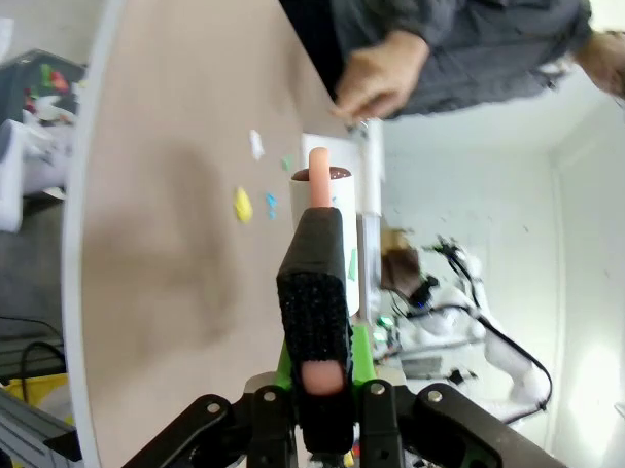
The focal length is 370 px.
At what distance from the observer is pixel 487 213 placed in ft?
12.358

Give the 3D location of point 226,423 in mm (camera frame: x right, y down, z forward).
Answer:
(-24, 52, 92)

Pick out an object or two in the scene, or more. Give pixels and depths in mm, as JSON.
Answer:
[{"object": "scraps", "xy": [242, 205], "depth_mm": 313}]

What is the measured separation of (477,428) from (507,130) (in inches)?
157.87

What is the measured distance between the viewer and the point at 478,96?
2.725ft

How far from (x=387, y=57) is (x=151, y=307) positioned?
0.415 metres

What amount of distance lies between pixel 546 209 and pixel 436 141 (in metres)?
1.473

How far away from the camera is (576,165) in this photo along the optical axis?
2.976 metres

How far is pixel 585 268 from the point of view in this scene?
111.41 inches

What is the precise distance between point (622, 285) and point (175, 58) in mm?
3154

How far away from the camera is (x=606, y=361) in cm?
225.4

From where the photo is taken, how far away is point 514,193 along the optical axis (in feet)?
12.155

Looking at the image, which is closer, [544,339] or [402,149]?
[544,339]

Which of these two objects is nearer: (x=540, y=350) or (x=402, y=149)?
(x=540, y=350)

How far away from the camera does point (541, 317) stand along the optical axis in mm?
3437

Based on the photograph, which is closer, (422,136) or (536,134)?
(536,134)

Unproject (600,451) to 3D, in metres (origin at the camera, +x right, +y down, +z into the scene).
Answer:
(2.384, 1.765, 2.010)

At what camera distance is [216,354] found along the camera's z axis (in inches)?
10.32
